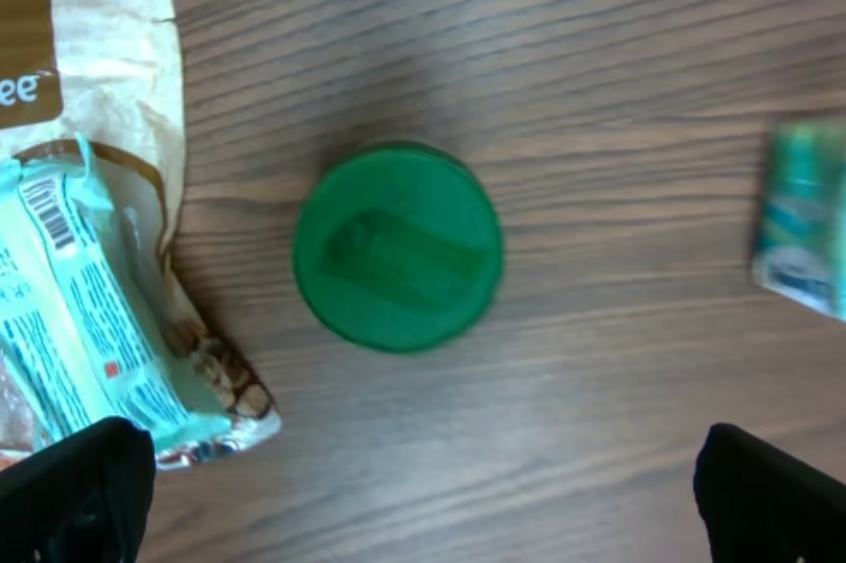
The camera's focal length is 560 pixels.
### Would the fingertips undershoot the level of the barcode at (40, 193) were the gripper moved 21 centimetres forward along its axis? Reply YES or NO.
NO

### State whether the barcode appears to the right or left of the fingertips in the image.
left

